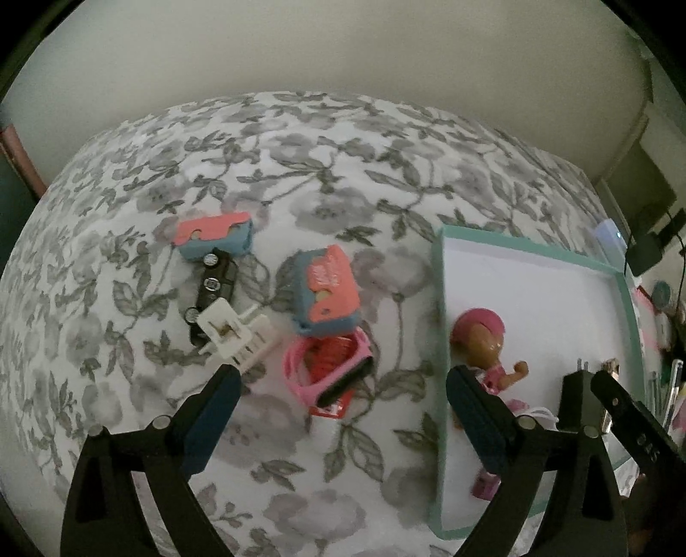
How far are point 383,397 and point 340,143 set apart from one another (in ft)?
0.90

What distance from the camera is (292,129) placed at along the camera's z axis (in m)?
0.29

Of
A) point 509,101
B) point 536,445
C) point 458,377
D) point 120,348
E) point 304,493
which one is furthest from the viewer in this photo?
point 509,101

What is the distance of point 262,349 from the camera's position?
0.17m

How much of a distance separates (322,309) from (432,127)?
1.066 feet

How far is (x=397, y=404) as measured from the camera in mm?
165

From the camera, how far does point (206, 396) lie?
80 millimetres

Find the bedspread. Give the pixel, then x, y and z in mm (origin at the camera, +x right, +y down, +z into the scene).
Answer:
[300, 172], at (-43, -128, 251)

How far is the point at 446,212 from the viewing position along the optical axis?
0.23 meters

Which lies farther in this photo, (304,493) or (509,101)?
(509,101)

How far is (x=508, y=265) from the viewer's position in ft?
0.69

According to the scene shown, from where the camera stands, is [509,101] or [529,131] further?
[529,131]

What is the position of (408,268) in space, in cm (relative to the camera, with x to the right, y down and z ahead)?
(5.4, -2.1, 20.8)

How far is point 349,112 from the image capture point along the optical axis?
314mm

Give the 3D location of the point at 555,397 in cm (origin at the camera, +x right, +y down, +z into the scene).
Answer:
(18.5, 8.9, 15.9)

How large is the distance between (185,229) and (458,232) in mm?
232

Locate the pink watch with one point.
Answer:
[328,373]

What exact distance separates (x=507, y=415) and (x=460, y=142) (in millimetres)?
360

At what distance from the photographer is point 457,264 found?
20.8cm
